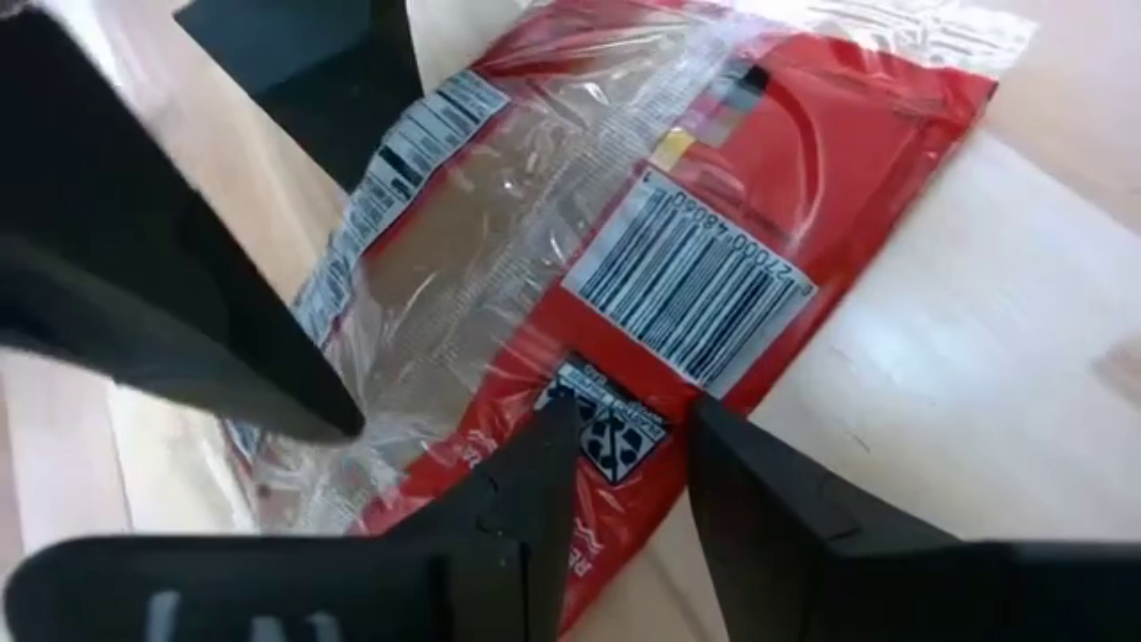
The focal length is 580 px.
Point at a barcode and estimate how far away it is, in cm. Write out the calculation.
Location: (680, 277)
Endpoints: (606, 221), (769, 343)
Span in pixels = sqrt((769 - 606)^2 + (343 - 221)^2) = 204 px
Actual span: about 3.6 cm
Depth = focal length * actual span / span in pixels = 580 * 3.6 / 204 = 10.2 cm
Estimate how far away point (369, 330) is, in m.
0.116
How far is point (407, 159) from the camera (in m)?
0.116
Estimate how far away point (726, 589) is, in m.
0.082
